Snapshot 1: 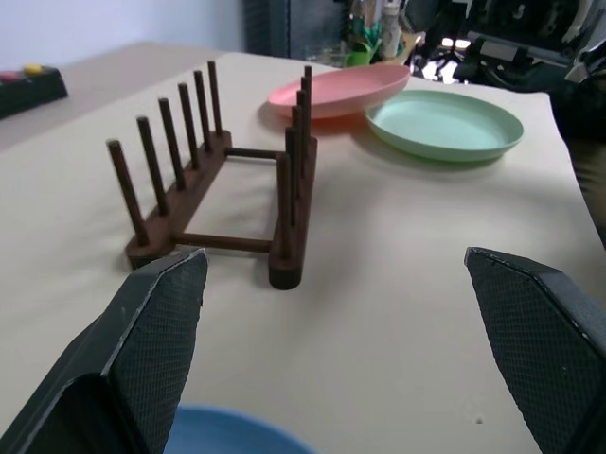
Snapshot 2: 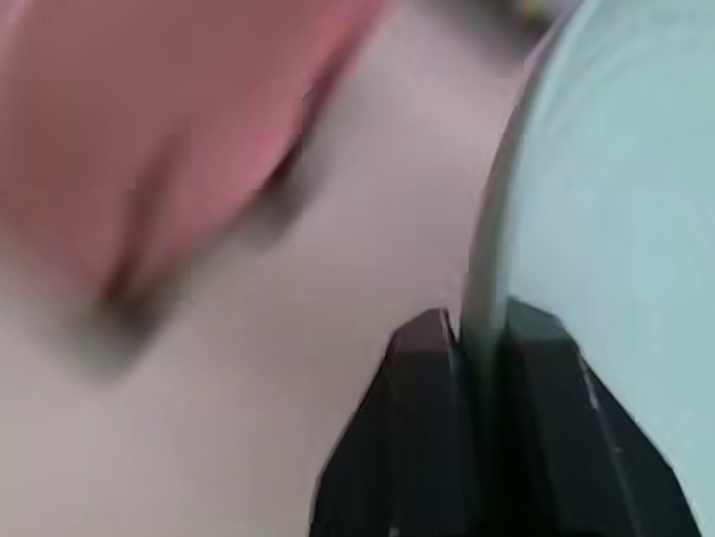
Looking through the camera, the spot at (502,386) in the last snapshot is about 7.5 centimeters away.
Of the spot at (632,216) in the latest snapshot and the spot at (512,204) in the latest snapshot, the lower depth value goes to the spot at (512,204) in the latest snapshot.
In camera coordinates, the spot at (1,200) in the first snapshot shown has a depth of 33.8 centimeters.
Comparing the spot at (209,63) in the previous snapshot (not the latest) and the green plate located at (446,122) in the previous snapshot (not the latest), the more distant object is the green plate located at (446,122) in the previous snapshot (not the latest).
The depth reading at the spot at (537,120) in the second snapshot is 8.5 centimeters.
